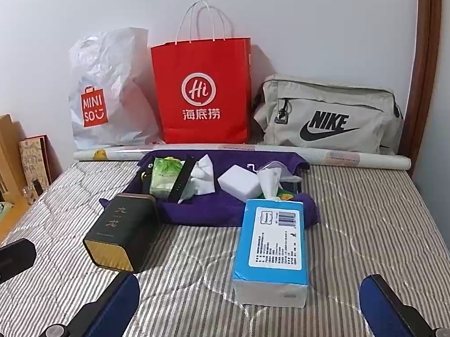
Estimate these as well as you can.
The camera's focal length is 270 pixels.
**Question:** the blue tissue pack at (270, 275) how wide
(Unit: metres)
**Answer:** 0.087 m

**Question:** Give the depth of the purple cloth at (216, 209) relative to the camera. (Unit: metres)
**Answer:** 0.445 m

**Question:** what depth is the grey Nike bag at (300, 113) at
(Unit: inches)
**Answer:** 24.1 in

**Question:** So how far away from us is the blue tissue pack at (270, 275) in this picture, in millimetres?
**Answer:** 309 mm

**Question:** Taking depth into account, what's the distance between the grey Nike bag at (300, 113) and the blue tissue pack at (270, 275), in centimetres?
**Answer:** 43.0 cm

